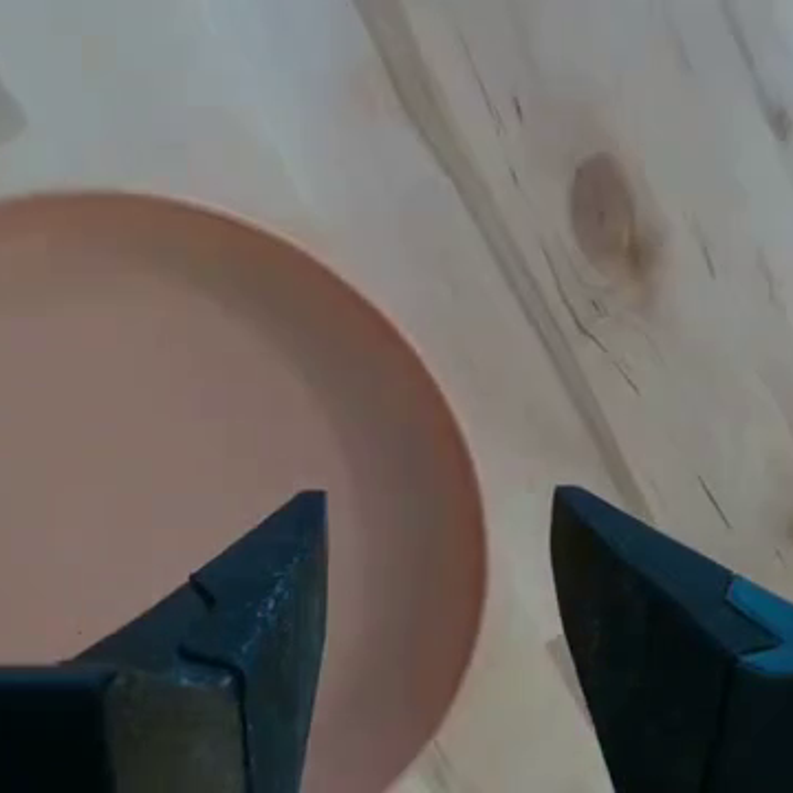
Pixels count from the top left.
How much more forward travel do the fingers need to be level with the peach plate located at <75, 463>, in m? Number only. 0.078
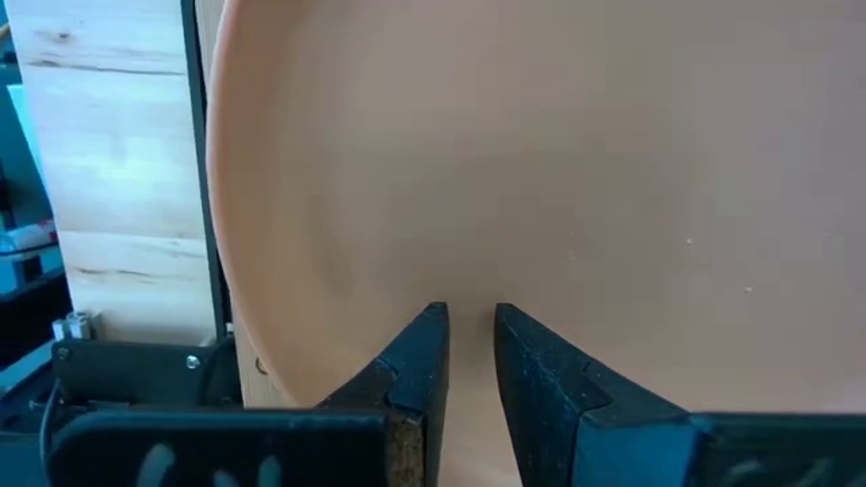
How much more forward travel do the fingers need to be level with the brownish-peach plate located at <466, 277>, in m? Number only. 0.006
